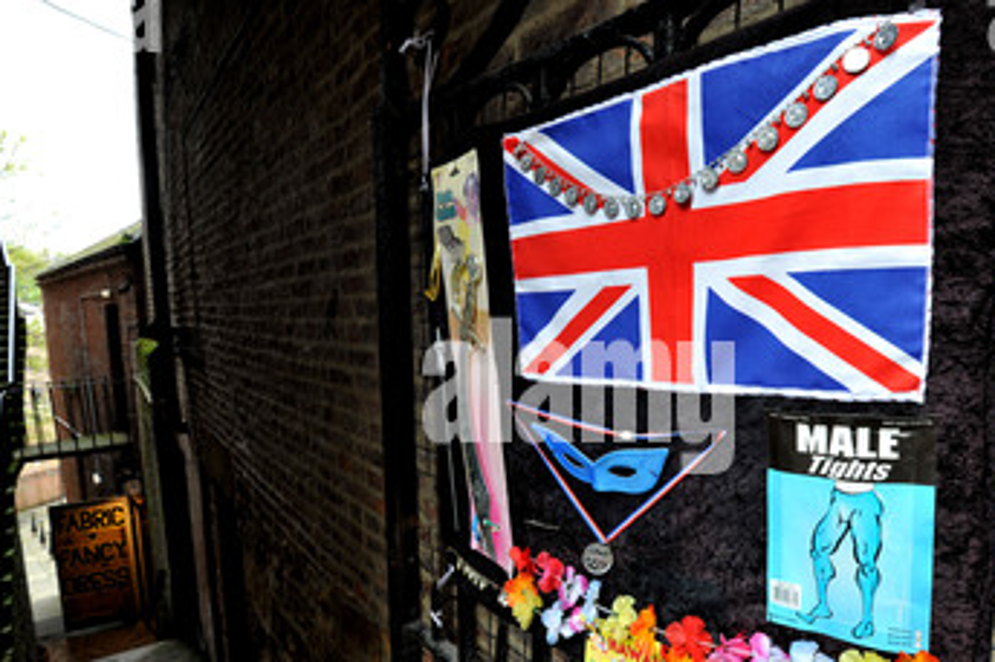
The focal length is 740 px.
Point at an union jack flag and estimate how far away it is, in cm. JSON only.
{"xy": [747, 232], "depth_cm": 73.1}
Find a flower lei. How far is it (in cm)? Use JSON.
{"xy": [739, 657], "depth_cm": 79.8}
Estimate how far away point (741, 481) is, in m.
0.79
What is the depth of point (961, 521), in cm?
64.9
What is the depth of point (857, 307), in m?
0.67
